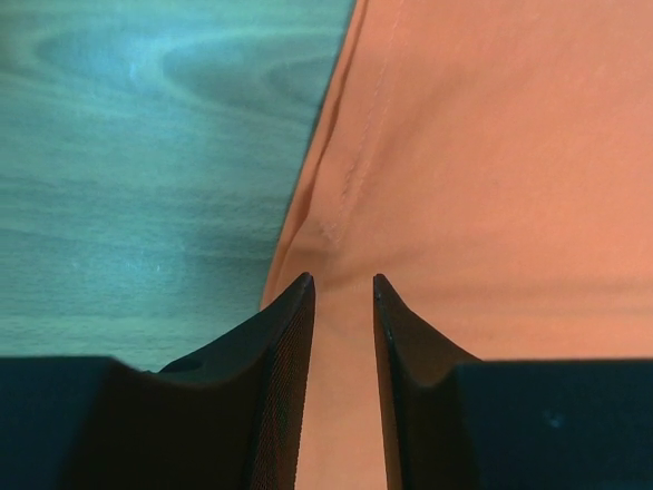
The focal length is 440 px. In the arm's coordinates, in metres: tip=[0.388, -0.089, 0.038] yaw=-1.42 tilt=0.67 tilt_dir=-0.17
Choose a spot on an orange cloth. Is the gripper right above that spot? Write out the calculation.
Orange cloth: pixel (508, 160)
Spot straight below the gripper: (329, 262)
Offset right in the picture ~ 0.074 m
Offset up in the picture ~ 0.038 m
Picture right, in the arm's axes = (cos(yaw), sin(yaw)) = (cos(-1.42), sin(-1.42)) = (0.150, -0.989)
Picture up, in the arm's axes = (-sin(yaw), cos(yaw)) = (0.989, 0.150)
Move = offset right * picture right + offset up * picture up = 0.074 * (0.150, -0.989) + 0.038 * (0.989, 0.150) = (0.049, -0.067) m
Goal = tip + move = (0.388, -0.089) + (0.049, -0.067) = (0.437, -0.156) m
Distance to move = sqrt(0.049**2 + (-0.067)**2) = 0.083 m
Lined up (within 0.02 m)? 0.083 >= 0.02, so no
